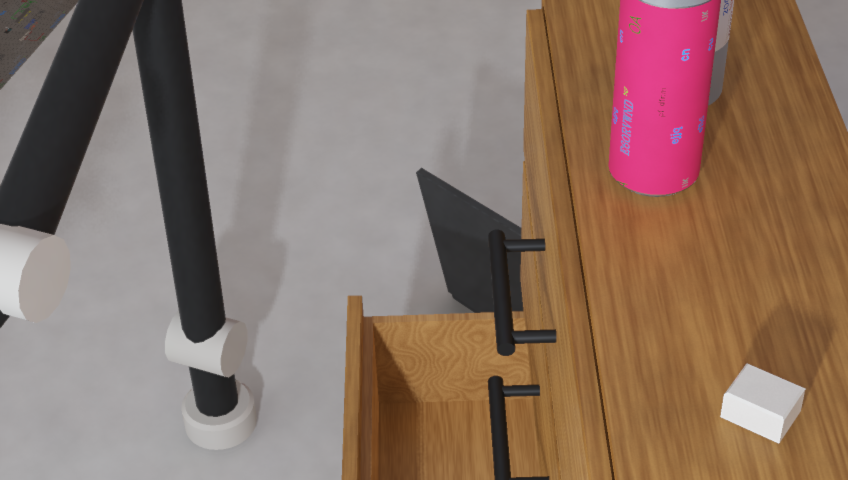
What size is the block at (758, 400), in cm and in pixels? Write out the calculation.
Actual size ≈ 3.3 cm
Edge pixels: (729, 387), (795, 417)
Apparent size = √((795 − 729)² + (417 − 387)²) = 72 px
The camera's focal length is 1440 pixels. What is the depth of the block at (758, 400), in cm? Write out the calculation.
Depth = focal length × actual size / apparent size = 1440 × 3.3 / 72 = 66.0 cm
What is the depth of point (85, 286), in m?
1.595
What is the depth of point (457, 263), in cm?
149.0
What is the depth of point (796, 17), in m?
0.972
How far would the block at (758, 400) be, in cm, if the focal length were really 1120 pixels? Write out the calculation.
Depth = focal length × actual size / apparent size = 1120 × 3.3 / 72 = 51.3 cm
